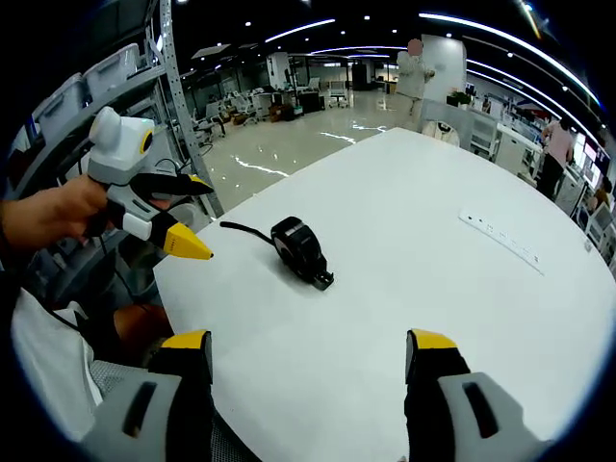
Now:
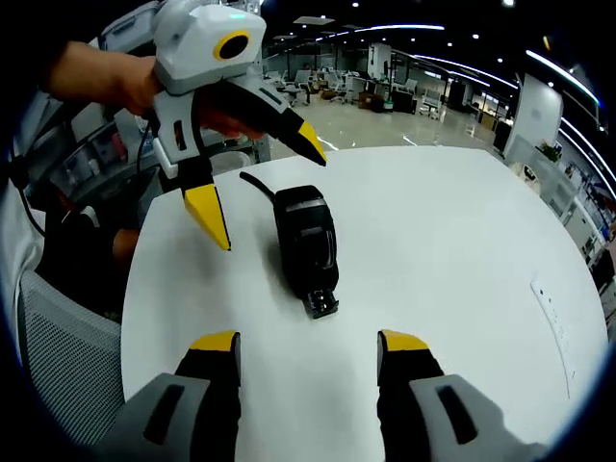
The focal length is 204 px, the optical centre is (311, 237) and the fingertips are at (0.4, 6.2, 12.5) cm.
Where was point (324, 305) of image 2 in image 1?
[326, 280]
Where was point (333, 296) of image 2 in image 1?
[328, 273]
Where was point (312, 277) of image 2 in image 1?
[312, 268]
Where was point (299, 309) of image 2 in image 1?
[313, 289]
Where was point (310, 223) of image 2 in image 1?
[303, 237]
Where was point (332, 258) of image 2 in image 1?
[319, 251]
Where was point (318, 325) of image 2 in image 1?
[328, 293]
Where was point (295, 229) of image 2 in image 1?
[297, 243]
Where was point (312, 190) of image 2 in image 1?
[293, 219]
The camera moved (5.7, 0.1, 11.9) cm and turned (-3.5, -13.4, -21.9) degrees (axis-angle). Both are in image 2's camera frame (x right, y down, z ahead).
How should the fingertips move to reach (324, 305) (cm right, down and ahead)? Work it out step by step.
Match in image 1: (326, 280)
Lens distortion: small
With the camera's turn undone = (326, 280) rotated by (3.5, 13.4, 21.9) degrees = (358, 280)
Disparity in x = 358 - 324 = 34 px
Pixels from centre = 358 - 311 = 47 px
Depth = (focal length · move right - pixels from centre · move ahead) / disparity = (204 · 5.7 - 47 · 11.9) / 34 = (1162.8 - 559.3) / 34 = 603.5 / 34 = 17.8 cm
Right of the camera ≈ 1.2 cm
Down from the camera ≈ 6.2 cm
Offset = (right, down, depth) - fingertips = (1.2, 6.2, 17.8) - (0.4, 6.2, 12.5) = (0.8, 0.0, 5.3) cm
If I closed now, would that point be between the fingertips? no
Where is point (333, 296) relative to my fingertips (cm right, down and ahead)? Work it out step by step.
Match in image 1: (328, 273)
Lens distortion: small
With the camera's turn undone = (328, 273) rotated by (3.5, 13.4, 21.9) degrees = (363, 275)
Disparity in x = 363 - 333 = 30 px
Pixels from centre = 363 - 311 = 52 px
Depth = (focal length · move right - pixels from centre · move ahead) / disparity = (204 · 5.7 - 52 · 11.9) / 30 = (1162.8 - 618.8) / 30 = 544 / 30 = 18.1 cm
Right of the camera ≈ 2.0 cm
Down from the camera ≈ 5.4 cm
Offset = (right, down, depth) - fingertips = (2.0, 5.4, 18.1) - (0.4, 6.2, 12.5) = (1.6, -0.8, 5.6) cm
If I closed now, would that point be between the fingertips? no
